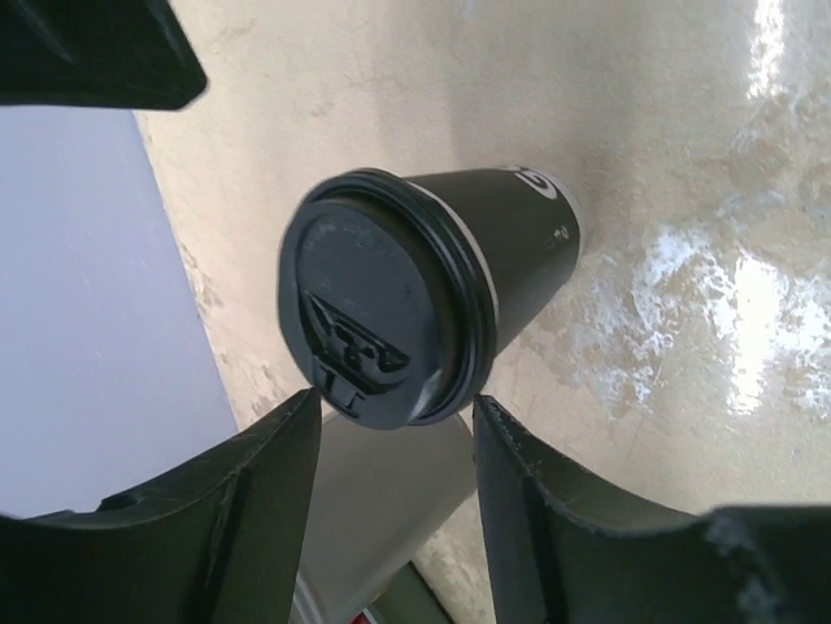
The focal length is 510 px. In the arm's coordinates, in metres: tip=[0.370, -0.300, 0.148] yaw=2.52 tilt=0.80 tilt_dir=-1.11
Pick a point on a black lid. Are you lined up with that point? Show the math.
Black lid: at (368, 311)
Going straight down, the gripper lands at: (422, 382)
Offset right in the picture ≈ -0.024 m
Offset up in the picture ≈ 0.016 m
Picture right, in the arm's axes = (cos(yaw), sin(yaw)) = (cos(2.52), sin(2.52)) = (-0.813, 0.582)
Picture up, in the arm's axes = (-sin(yaw), cos(yaw)) = (-0.582, -0.813)
Move = offset right × picture right + offset up × picture up = -0.024 × (-0.813, 0.582) + 0.016 × (-0.582, -0.813) = (0.010, -0.027) m
New position = tip + move = (0.370, -0.300) + (0.010, -0.027) = (0.380, -0.327) m
Distance to move = √(0.010² + (-0.027)²) = 0.029 m
Lined up (within 0.02 m)? 0.029 ≥ 0.02, so no
